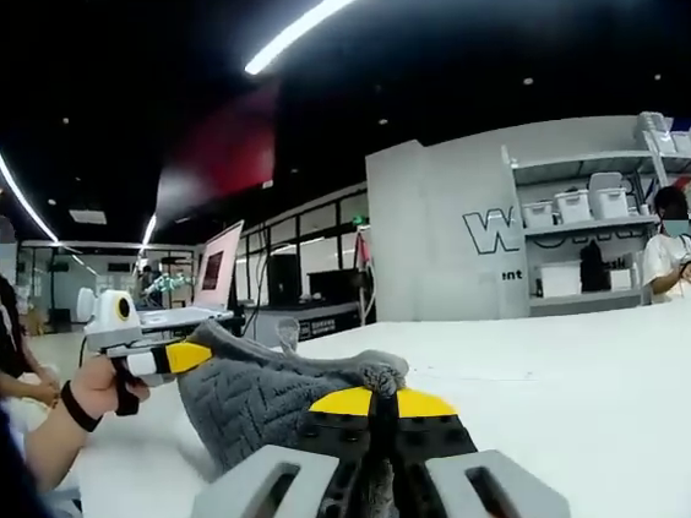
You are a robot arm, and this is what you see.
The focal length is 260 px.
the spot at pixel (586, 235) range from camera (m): 1.64
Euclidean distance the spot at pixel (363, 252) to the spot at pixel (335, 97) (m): 1.69
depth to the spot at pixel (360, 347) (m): 0.73
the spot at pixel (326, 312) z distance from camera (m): 2.57
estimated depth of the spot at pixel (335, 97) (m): 2.15
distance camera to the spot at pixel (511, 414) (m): 0.23
